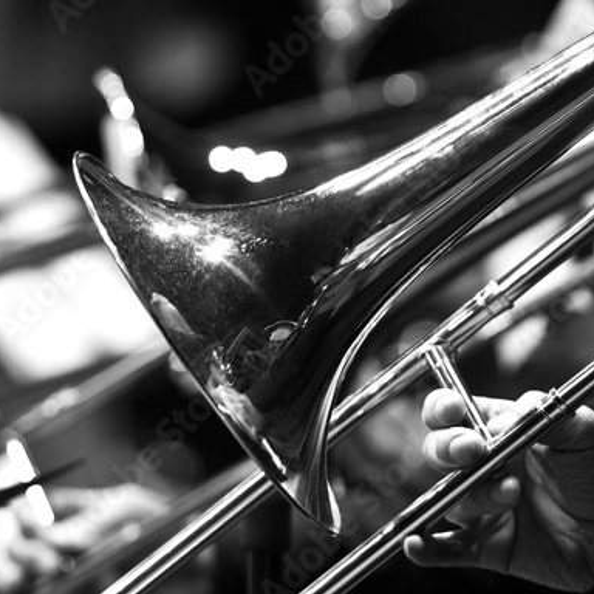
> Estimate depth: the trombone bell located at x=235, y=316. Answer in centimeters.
The trombone bell located at x=235, y=316 sits about 111.1 centimeters away.
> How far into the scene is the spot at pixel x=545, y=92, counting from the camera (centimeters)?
The depth is 110.5 centimeters.
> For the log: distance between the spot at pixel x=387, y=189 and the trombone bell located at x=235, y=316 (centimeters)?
I get 9.3 centimeters.
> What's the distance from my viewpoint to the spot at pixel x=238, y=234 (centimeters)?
112.6 centimeters, roughly.
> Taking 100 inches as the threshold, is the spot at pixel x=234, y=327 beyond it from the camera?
Nope.
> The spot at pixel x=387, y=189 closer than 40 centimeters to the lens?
Nope.
